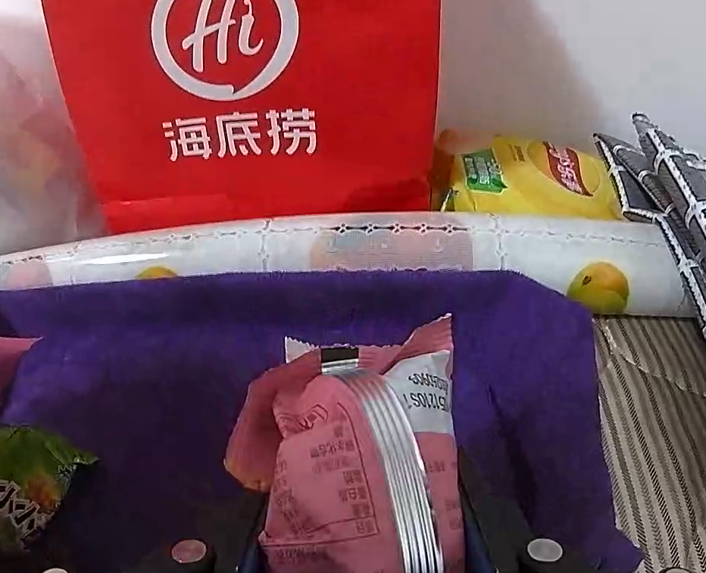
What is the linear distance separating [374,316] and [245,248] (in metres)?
0.077

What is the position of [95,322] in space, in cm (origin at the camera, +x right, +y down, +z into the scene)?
(-15.1, 1.7, 24.5)

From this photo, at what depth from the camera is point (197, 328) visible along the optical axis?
9.56 inches

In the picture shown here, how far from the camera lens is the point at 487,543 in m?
0.073

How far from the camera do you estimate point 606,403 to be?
0.211 metres

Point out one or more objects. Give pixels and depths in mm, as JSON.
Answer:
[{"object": "pink packet", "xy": [341, 499], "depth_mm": 80}, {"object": "purple towel", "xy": [160, 378], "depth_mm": 225}]

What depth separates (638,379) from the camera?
221mm

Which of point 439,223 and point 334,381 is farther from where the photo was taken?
point 439,223

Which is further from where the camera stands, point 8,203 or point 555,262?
point 8,203

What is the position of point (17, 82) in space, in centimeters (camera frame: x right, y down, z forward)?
(-25.1, -16.4, 26.1)

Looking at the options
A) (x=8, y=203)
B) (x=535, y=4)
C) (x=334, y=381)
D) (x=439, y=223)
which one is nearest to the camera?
(x=334, y=381)

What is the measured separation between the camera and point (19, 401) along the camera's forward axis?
0.214m

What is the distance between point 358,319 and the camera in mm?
237

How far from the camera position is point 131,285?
0.791 ft

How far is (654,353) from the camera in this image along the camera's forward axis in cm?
23.4

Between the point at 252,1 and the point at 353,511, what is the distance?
0.235 meters

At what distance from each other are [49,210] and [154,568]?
315 millimetres

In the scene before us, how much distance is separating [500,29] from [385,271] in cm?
23.3
